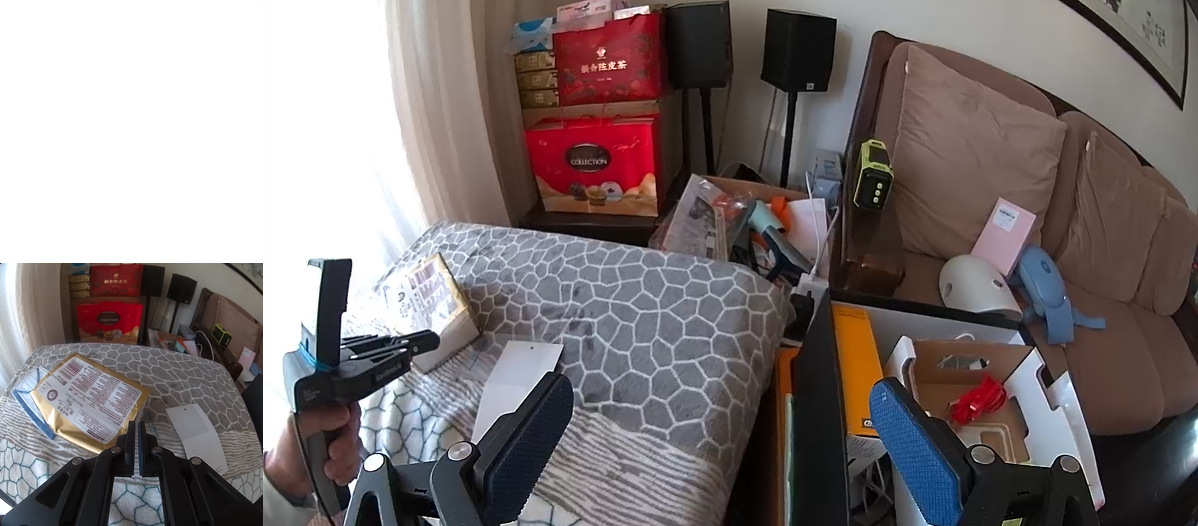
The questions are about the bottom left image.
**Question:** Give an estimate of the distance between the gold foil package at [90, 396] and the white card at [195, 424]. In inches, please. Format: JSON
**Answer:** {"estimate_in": 6.3}

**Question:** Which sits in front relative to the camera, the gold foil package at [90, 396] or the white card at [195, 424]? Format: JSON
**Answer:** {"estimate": "gold foil package"}

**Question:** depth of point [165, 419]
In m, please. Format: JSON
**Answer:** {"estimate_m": 0.183}

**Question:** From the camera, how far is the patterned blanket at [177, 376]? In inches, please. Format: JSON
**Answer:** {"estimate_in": 9.9}

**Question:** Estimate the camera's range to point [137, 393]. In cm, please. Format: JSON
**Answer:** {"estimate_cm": 14.7}

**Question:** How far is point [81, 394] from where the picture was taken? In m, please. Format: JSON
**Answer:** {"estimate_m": 0.140}

